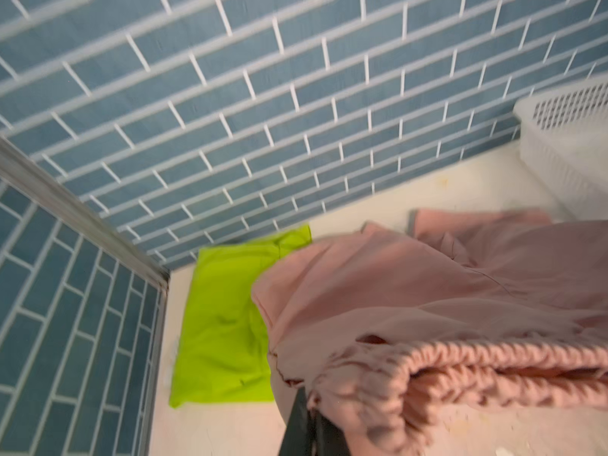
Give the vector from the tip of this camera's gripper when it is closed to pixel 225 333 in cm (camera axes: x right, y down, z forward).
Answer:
(-13.5, 11.1, 33.8)

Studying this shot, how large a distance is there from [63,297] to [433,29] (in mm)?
731

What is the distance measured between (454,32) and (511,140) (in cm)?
31.7

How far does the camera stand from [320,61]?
412 mm

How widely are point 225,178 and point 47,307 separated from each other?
13.41 inches

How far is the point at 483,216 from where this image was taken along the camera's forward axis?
0.466 metres

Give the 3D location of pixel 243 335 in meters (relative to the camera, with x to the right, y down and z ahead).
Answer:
(-0.100, 0.169, 0.419)

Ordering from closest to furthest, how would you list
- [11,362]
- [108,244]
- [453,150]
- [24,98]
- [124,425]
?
[11,362] → [24,98] → [124,425] → [108,244] → [453,150]

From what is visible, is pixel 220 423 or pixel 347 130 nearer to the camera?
pixel 220 423

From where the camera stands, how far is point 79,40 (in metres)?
0.348

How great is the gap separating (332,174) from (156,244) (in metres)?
0.416

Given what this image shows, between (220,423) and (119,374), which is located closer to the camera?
(220,423)

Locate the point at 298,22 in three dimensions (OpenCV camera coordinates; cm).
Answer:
(-0.7, -26.5, 37.6)

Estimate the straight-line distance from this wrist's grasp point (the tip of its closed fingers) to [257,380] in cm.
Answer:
34.2

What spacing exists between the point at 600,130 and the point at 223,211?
82.0 centimetres

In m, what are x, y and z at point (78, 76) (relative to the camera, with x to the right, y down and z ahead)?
(-0.304, -0.191, 0.371)

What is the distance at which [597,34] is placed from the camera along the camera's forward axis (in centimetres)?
48.9

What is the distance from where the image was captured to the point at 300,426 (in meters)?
0.069

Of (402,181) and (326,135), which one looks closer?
(326,135)

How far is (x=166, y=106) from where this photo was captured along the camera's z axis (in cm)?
41.1

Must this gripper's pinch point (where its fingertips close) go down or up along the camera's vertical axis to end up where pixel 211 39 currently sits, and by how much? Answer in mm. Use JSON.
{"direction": "up", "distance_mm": 295}

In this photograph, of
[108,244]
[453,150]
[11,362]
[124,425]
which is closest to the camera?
[11,362]

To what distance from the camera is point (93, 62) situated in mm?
365

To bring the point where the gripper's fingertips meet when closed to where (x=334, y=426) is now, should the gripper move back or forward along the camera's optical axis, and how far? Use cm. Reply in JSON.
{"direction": "back", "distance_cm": 2.2}

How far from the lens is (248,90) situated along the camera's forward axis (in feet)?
1.367

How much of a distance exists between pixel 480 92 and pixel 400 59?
203 mm

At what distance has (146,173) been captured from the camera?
0.474 m
